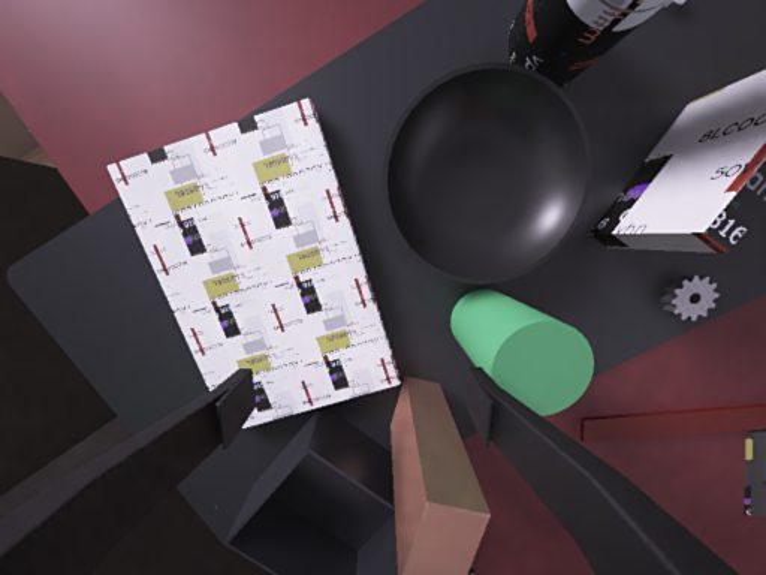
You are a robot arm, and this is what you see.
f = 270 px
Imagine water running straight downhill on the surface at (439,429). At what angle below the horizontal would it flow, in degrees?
90 degrees
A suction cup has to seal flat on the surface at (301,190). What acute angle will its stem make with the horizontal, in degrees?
90 degrees
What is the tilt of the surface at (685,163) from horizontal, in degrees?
90 degrees
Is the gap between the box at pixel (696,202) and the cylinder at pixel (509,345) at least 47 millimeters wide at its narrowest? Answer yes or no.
yes
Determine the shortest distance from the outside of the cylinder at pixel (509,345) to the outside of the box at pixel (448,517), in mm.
36 millimeters
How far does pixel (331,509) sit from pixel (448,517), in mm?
170 millimeters
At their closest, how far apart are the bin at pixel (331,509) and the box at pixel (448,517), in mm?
19 millimeters
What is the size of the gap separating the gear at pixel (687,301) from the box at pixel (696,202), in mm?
56 millimeters
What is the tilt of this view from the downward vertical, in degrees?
10 degrees
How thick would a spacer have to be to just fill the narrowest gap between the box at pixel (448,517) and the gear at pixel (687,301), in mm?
177 millimeters
